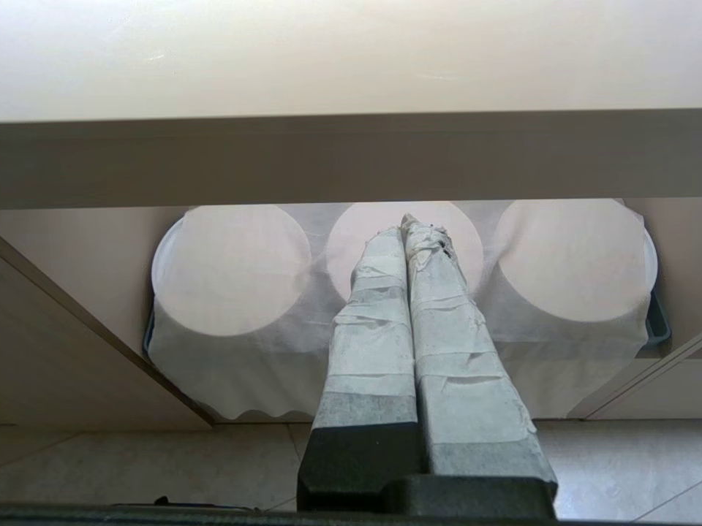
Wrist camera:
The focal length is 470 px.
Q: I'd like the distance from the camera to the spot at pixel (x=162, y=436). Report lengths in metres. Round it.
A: 1.06 metres
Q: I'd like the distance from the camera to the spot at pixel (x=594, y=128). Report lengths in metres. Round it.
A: 0.30 metres
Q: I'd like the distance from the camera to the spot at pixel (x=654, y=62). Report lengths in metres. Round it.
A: 0.31 metres
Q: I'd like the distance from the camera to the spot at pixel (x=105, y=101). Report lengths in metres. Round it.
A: 0.31 metres
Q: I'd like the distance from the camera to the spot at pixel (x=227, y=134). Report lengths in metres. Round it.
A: 0.31 metres
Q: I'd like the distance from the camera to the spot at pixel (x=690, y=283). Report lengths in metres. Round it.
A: 0.63 metres
